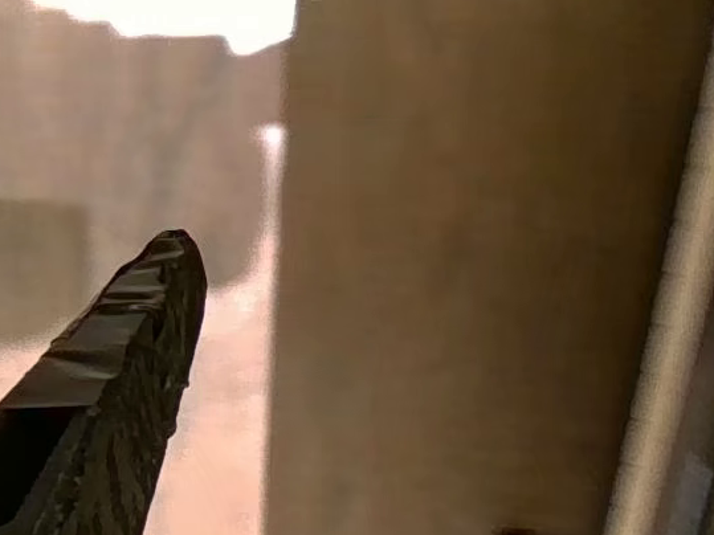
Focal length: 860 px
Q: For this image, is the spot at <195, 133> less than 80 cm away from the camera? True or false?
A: true
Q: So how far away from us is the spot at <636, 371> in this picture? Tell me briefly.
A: Roughly 47.2 cm.
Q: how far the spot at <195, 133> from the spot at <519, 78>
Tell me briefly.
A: Straight line: 14.9 cm.
